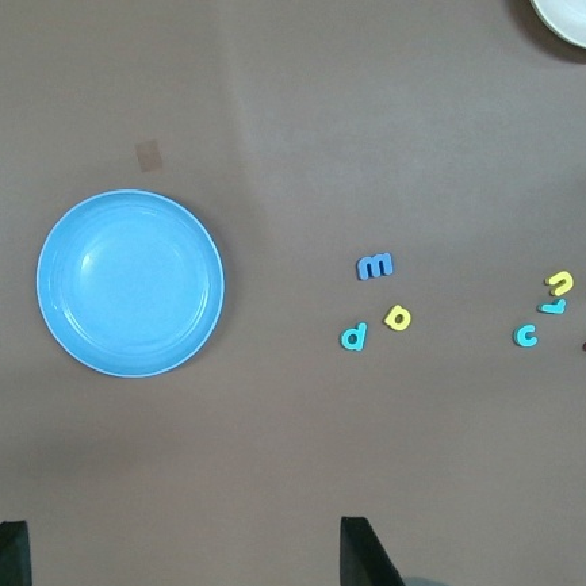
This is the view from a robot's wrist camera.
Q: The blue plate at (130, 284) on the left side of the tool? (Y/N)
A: Y.
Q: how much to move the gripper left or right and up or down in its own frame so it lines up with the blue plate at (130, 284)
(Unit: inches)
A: 3.5 inches to the left, then 3.0 inches up.
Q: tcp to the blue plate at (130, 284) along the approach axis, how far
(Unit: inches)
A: Roughly 16.2 inches.
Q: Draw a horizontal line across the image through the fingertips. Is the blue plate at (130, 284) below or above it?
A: Above.
